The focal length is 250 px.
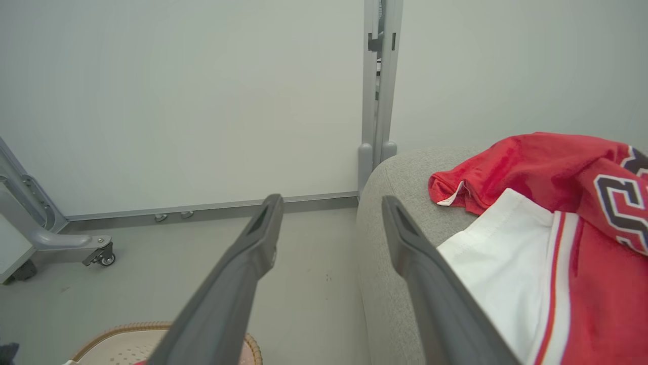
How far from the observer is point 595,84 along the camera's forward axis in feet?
2.05

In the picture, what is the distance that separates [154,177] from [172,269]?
0.857 feet

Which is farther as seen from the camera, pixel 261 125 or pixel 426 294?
pixel 261 125

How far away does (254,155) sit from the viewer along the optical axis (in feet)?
2.23

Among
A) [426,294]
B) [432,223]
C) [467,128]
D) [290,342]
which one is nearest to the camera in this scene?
[426,294]

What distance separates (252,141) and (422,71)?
0.46 meters

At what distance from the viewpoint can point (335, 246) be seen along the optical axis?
688mm

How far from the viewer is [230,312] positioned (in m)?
0.06

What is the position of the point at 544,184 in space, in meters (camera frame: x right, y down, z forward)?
(0.187, 0.002, 0.205)

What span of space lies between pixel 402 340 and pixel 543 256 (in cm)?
14.0

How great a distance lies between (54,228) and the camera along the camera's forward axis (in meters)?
0.72

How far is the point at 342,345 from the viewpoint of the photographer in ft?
1.56

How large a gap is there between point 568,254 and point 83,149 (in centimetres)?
95.4

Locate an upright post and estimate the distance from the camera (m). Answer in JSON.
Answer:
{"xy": [369, 93], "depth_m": 0.613}

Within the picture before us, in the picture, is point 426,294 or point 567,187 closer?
point 426,294

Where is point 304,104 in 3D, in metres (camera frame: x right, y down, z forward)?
(-0.048, -0.190, 0.616)

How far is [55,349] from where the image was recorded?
494mm

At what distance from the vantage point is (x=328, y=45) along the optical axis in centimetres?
55.2

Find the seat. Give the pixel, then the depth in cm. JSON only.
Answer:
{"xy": [400, 187], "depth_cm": 34.1}
